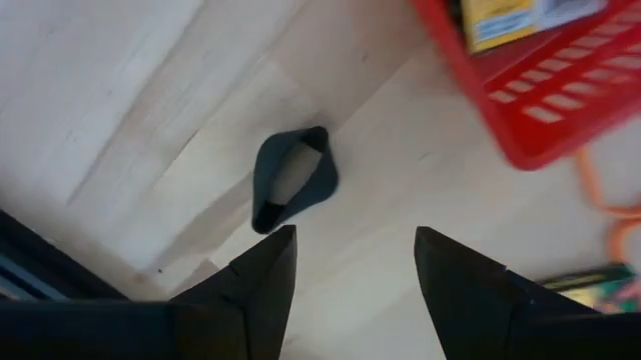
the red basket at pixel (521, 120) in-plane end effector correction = right 0.05 m, then up 0.04 m
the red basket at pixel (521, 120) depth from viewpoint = 0.10 m
